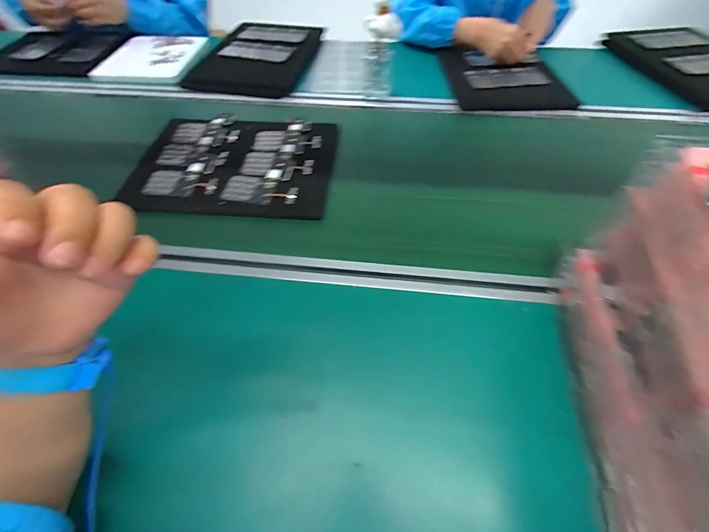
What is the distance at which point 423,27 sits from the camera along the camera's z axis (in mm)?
819

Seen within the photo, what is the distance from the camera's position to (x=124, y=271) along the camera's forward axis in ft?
0.562

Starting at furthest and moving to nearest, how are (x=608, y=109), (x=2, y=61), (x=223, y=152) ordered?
(x=2, y=61), (x=608, y=109), (x=223, y=152)

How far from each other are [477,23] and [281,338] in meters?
0.868

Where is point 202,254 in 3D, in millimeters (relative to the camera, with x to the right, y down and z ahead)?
(-219, -17, 467)

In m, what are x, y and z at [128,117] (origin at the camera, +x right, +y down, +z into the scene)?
(-0.542, -0.355, 0.780)

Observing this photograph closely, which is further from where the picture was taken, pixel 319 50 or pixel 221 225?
pixel 319 50

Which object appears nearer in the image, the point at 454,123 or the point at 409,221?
the point at 409,221

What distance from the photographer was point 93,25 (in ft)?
2.738

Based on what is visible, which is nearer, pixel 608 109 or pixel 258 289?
pixel 258 289

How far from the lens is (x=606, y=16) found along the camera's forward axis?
1554 millimetres

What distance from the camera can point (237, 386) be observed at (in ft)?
1.274

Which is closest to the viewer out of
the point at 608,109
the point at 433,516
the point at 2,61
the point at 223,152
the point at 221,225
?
the point at 433,516

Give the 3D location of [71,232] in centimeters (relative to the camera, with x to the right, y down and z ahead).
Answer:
(-12.3, -1.5, 14.1)

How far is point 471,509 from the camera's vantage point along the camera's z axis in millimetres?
309

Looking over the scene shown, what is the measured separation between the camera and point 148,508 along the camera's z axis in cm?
31.0

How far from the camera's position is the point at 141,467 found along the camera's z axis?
0.327 metres

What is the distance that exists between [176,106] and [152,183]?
0.343 m

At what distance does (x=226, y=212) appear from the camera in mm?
517

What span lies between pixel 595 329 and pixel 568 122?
21.29 inches

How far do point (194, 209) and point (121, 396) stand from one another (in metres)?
0.290

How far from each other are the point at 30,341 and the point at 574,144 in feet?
2.900

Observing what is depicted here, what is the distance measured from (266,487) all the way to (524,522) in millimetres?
246
